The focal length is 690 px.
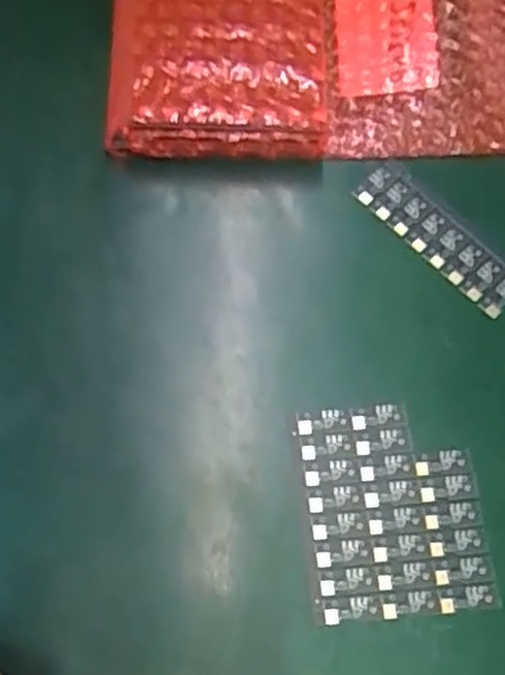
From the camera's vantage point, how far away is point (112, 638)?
0.264 metres

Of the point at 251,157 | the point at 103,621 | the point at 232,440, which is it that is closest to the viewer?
the point at 103,621

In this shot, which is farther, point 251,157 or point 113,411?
point 251,157

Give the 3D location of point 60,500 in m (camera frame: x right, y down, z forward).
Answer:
(-0.083, 0.070, 0.284)

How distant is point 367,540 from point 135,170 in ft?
0.709

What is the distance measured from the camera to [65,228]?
344mm

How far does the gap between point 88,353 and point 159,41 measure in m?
0.161

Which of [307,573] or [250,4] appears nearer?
[307,573]

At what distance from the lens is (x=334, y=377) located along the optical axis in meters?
0.324

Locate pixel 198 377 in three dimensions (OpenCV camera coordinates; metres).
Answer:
(-0.026, 0.020, 0.319)

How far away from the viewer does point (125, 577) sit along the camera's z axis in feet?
0.902

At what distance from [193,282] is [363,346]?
3.39 inches

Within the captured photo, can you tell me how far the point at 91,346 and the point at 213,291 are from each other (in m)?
0.064

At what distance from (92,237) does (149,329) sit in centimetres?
5.6

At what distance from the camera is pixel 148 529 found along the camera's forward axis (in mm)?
286

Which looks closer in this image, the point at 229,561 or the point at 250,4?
the point at 229,561

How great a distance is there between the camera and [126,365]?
0.319 meters

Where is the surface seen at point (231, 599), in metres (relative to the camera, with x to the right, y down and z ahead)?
(-0.009, 0.111, 0.278)

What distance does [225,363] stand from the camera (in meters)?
0.322

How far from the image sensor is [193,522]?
0.290 meters

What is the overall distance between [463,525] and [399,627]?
5.3 centimetres

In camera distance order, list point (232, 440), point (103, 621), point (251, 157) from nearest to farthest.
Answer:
point (103, 621) → point (232, 440) → point (251, 157)

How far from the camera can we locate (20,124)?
376 mm
